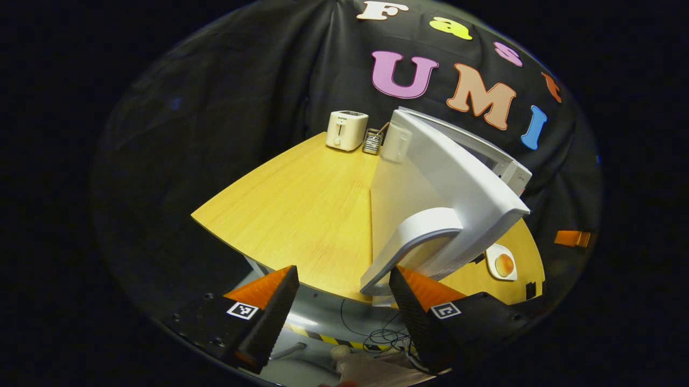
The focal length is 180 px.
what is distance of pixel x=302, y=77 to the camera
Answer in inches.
It's about 25.3 in away.

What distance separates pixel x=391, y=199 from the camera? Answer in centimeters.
Depth: 25.7 cm.

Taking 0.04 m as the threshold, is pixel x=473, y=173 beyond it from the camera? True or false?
true

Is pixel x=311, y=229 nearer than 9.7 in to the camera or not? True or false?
false

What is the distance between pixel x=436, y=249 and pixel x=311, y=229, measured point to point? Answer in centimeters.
The distance is about 25.0 cm.

